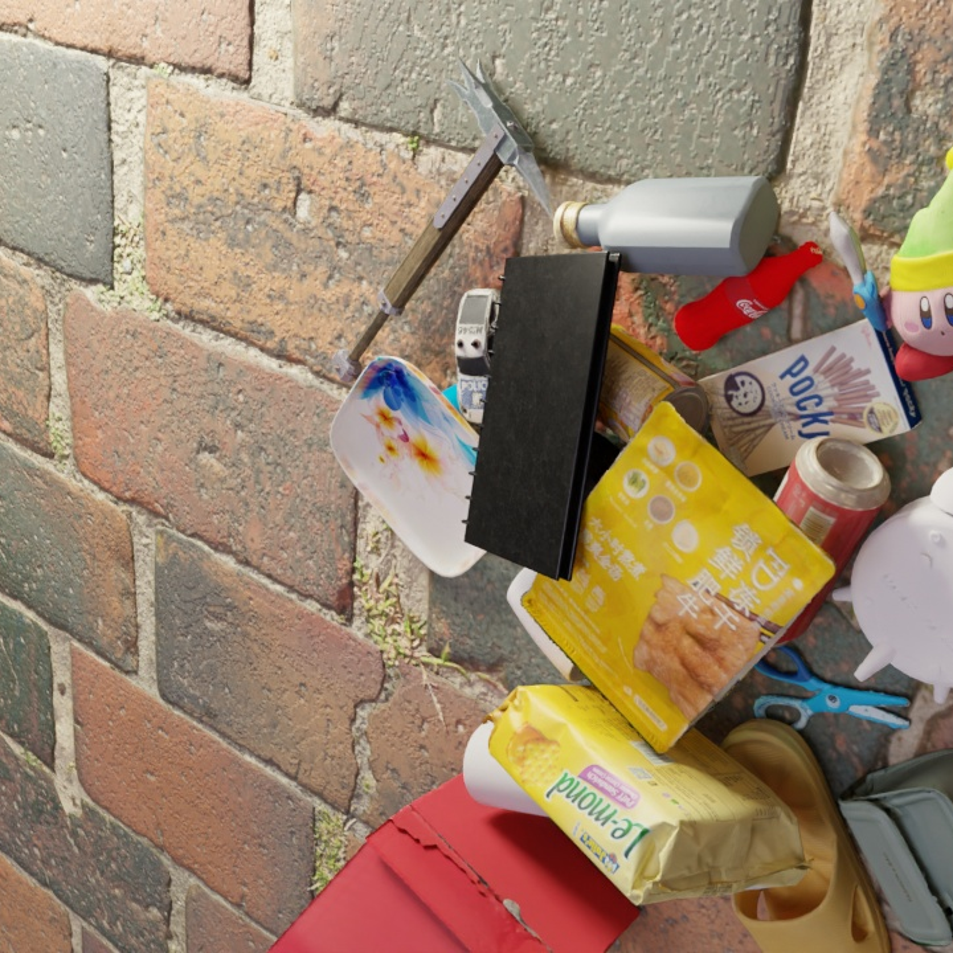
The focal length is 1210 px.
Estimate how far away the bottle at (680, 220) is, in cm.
86.5
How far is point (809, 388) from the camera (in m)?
0.850
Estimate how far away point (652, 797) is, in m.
0.890
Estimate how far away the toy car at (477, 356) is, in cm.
100.6
